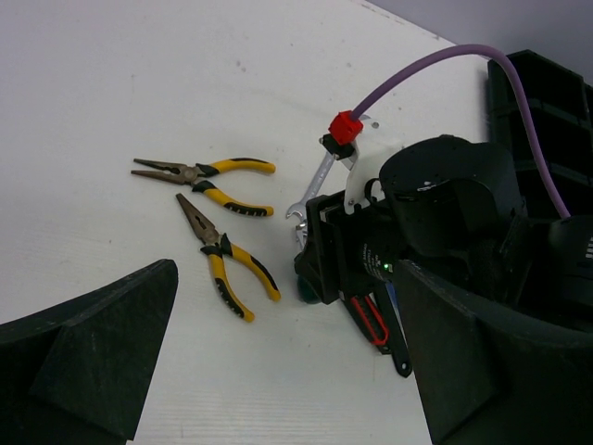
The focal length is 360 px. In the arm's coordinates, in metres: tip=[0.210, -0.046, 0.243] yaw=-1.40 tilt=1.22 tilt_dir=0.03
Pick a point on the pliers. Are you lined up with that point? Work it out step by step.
Pliers: pixel (178, 173)
Spot straight below the gripper: (204, 314)
Error right in the picture ≈ -0.041 m
Error up in the picture ≈ 0.154 m
Picture right, in the arm's axes = (cos(yaw), sin(yaw)) = (cos(-1.40), sin(-1.40)) = (0.170, -0.985)
Picture up, in the arm's axes = (-sin(yaw), cos(yaw)) = (0.985, 0.170)
Move = error right * picture right + error up * picture up = -0.041 * (0.170, -0.985) + 0.154 * (0.985, 0.170) = (0.145, 0.067) m
Target = tip + move = (0.210, -0.046) + (0.145, 0.067) = (0.355, 0.021) m
Distance to move = sqrt(0.145^2 + 0.067^2) = 0.160 m
Lined up (within 0.02 m)? 0.160 >= 0.02, so no
